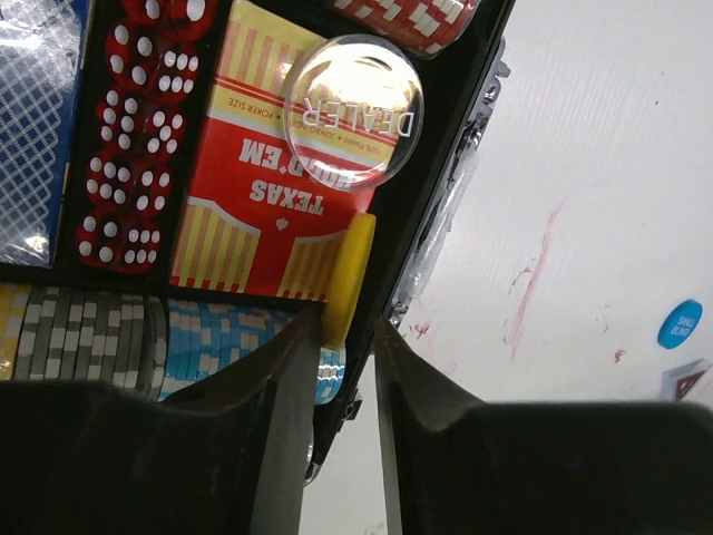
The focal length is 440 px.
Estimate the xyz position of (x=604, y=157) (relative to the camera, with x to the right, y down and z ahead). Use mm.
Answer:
(144, -68, 255)

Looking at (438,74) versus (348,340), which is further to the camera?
(348,340)

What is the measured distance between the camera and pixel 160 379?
5.49 inches

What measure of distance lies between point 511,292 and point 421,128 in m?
0.151

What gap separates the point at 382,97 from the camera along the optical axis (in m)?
0.147

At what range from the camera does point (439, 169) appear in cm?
16.4

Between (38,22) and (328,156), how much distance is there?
83 millimetres

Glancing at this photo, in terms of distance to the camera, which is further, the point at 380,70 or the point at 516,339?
the point at 516,339

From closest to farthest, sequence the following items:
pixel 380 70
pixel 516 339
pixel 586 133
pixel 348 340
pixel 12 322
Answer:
pixel 12 322 → pixel 380 70 → pixel 348 340 → pixel 586 133 → pixel 516 339

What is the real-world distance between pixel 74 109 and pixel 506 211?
0.201 m

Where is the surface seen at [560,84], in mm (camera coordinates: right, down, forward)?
(101, -95, 217)

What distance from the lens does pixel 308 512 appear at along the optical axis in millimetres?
283

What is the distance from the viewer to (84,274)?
13.5 cm

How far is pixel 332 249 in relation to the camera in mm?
167

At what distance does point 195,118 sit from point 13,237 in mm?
61

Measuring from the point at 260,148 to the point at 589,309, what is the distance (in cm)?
28.0

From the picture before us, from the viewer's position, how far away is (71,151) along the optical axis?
121 millimetres

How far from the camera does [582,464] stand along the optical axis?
34 mm

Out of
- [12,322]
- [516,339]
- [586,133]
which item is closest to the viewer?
[12,322]

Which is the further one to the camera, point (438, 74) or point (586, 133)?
point (586, 133)

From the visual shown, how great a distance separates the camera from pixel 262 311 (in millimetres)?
166

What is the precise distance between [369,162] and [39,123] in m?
0.098

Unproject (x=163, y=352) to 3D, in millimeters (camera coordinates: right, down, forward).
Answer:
(-63, 26, 139)
